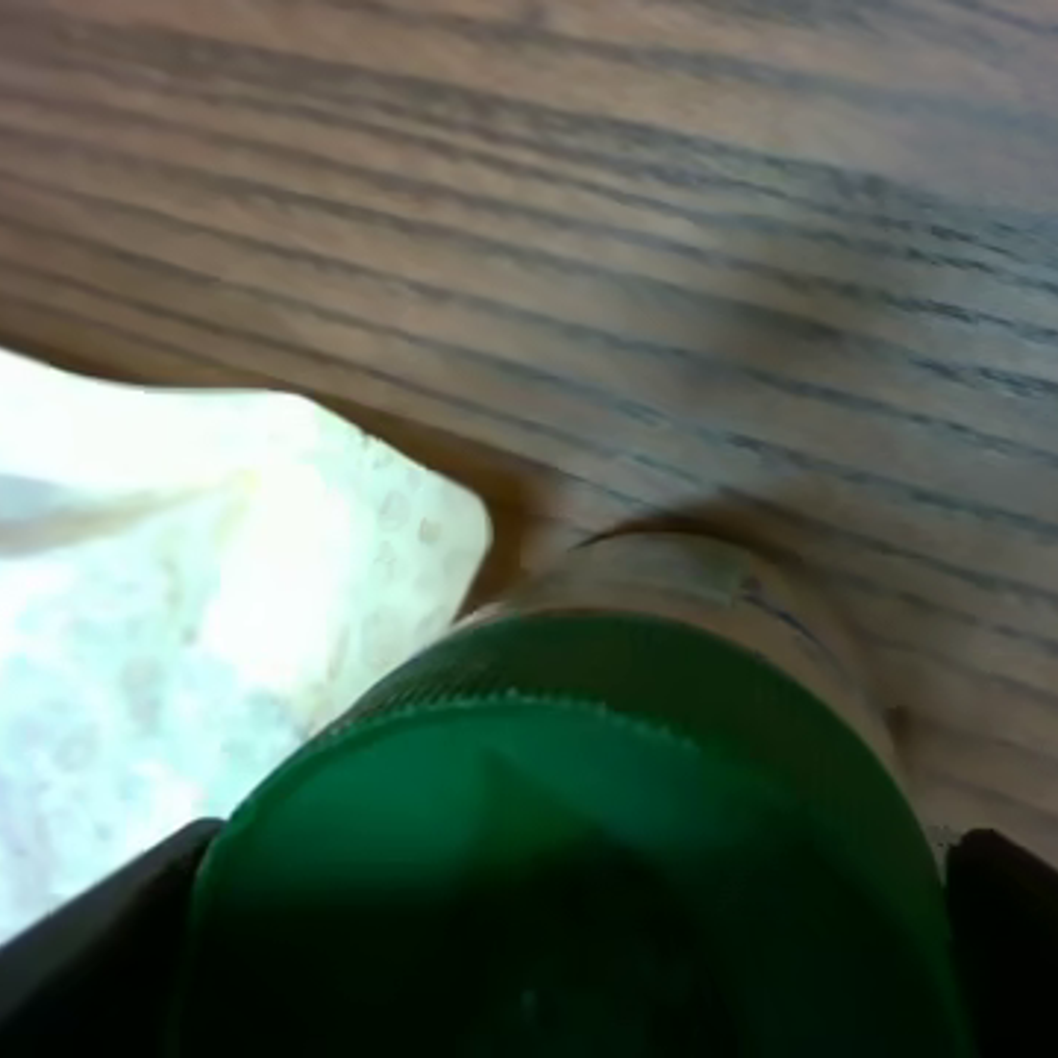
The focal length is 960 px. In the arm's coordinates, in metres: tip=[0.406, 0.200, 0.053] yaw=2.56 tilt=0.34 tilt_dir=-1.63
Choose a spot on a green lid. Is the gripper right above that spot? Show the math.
Green lid: at (589, 865)
Where the gripper would land: (603, 875)
Error right in the picture ≈ 0.003 m
Error up in the picture ≈ 0.014 m
Picture right, in the arm's axes = (cos(yaw), sin(yaw)) = (cos(2.56), sin(2.56)) = (-0.836, 0.549)
Picture up, in the arm's axes = (-sin(yaw), cos(yaw)) = (-0.549, -0.836)
Move = error right × picture right + error up × picture up = 0.003 × (-0.836, 0.549) + 0.014 × (-0.549, -0.836) = (-0.010, -0.010) m
New position = tip + move = (0.406, 0.200) + (-0.010, -0.010) = (0.396, 0.190) m
Length of the move = √((-0.010)² + (-0.010)²) = 0.014 m
Lined up (within 0.02 m)? 0.014 < 0.02, so yes
